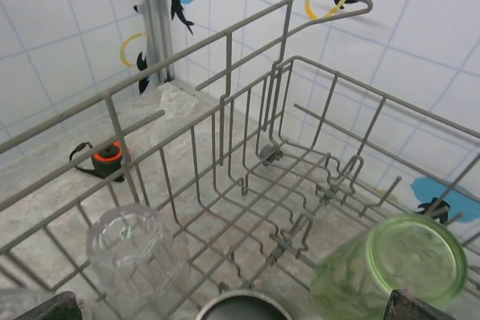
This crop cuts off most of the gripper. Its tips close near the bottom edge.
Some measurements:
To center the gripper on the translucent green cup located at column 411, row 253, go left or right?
right
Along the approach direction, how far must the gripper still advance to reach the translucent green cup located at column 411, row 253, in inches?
about 3.8 inches
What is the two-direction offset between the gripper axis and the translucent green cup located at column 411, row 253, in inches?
4.6 inches to the right and 2.0 inches down
